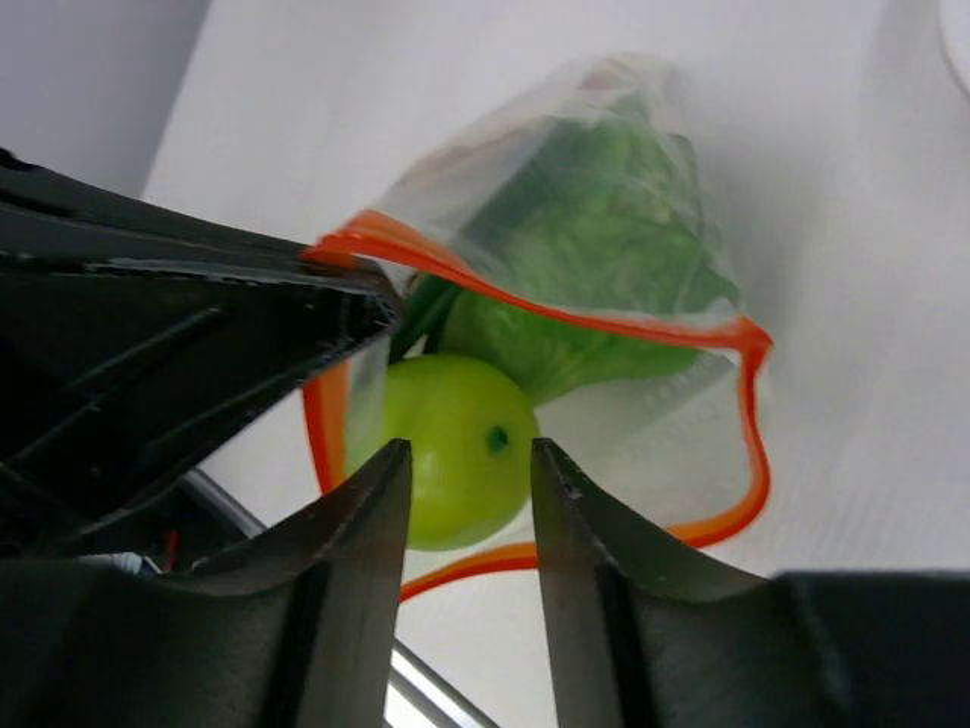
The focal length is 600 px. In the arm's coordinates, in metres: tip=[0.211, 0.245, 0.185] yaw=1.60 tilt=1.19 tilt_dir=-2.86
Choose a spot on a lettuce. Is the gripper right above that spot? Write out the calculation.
Lettuce: pixel (591, 258)
Spot straight below the gripper: (658, 482)
Error right in the picture ≈ 0.020 m (measured in the arm's xy plane; from this camera angle, the point appears left of the landing spot)
Error up in the picture ≈ 0.062 m
Picture right, in the arm's axes = (cos(yaw), sin(yaw)) = (cos(1.60), sin(1.60)) = (-0.029, 1.000)
Picture up, in the arm's axes = (-sin(yaw), cos(yaw)) = (-1.000, -0.029)
Move = error right · picture right + error up · picture up = 0.020 · (-0.029, 1.000) + 0.062 · (-1.000, -0.029) = (-0.063, 0.018) m
Target = tip + move = (0.211, 0.245) + (-0.063, 0.018) = (0.148, 0.263) m
Distance to move = √((-0.063)² + 0.018²) = 0.066 m
Lined up (within 0.02 m)? 0.066 ≥ 0.02, so no
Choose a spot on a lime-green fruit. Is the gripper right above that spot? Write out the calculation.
Lime-green fruit: pixel (455, 480)
Spot straight below the gripper: (658, 482)
Error right in the picture ≈ -0.030 m
Error up in the picture ≈ -0.005 m
Picture right, in the arm's axes = (cos(yaw), sin(yaw)) = (cos(1.60), sin(1.60)) = (-0.029, 1.000)
Picture up, in the arm's axes = (-sin(yaw), cos(yaw)) = (-1.000, -0.029)
Move = error right · picture right + error up · picture up = -0.030 · (-0.029, 1.000) + (-0.005) · (-1.000, -0.029) = (0.006, -0.030) m
Target = tip + move = (0.211, 0.245) + (0.006, -0.030) = (0.217, 0.215) m
Distance to move = √(0.006² + (-0.030)²) = 0.031 m
Lined up (within 0.02 m)? 0.031 ≥ 0.02, so no
